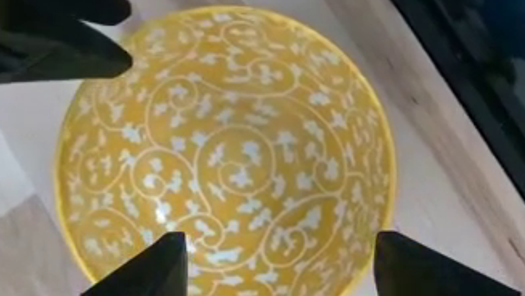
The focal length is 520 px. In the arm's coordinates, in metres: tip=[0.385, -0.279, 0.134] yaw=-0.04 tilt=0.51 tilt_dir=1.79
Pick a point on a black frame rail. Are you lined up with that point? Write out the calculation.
Black frame rail: at (485, 81)
Going straight down, the gripper lands at: (295, 251)
Gap right in the picture ≈ 0.082 m
Gap up in the picture ≈ 0.071 m
Picture right, in the arm's axes = (cos(yaw), sin(yaw)) = (cos(-0.04), sin(-0.04)) = (0.999, -0.040)
Picture up, in the arm's axes = (-sin(yaw), cos(yaw)) = (0.040, 0.999)
Move = gap right · picture right + gap up · picture up = 0.082 · (0.999, -0.040) + 0.071 · (0.040, 0.999) = (0.085, 0.068) m
Goal = tip + move = (0.385, -0.279) + (0.085, 0.068) = (0.470, -0.211) m
Length of the move = √(0.085² + 0.068²) = 0.109 m
Lined up (within 0.02 m)? 0.109 ≥ 0.02, so no
